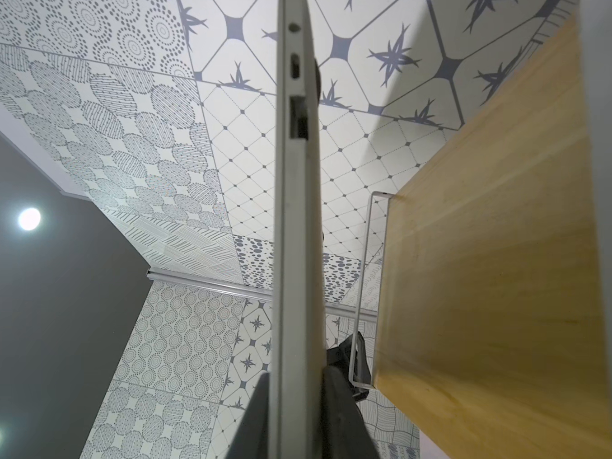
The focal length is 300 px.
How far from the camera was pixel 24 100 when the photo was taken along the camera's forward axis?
1.445 feet

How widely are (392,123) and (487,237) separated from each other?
24.6 cm

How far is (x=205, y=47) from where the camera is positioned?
12.95 inches

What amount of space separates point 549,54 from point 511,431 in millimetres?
162

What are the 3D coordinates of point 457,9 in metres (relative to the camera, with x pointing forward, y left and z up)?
(0.267, -0.134, 0.183)

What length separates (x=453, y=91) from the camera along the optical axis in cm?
33.2

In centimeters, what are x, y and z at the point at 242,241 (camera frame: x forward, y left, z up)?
(75.5, 16.1, -2.6)

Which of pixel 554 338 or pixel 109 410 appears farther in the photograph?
pixel 109 410

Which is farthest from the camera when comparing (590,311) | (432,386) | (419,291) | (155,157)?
(155,157)

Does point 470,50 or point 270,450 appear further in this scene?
point 470,50

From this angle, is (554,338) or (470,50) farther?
(470,50)

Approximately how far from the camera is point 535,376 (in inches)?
5.00

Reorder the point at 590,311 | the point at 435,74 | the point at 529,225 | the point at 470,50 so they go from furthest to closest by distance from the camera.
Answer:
1. the point at 435,74
2. the point at 470,50
3. the point at 529,225
4. the point at 590,311

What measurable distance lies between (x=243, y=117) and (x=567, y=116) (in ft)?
1.168

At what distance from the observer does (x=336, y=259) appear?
0.751 m

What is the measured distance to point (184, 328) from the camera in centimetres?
101.9

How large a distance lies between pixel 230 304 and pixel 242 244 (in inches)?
15.02

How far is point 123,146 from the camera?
50.1cm

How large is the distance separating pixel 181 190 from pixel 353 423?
1.954 ft

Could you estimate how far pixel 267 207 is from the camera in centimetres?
59.8

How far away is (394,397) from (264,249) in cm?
54.8

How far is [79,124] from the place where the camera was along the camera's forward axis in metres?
0.470

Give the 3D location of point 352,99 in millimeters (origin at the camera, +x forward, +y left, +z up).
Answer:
(360, -55, 146)
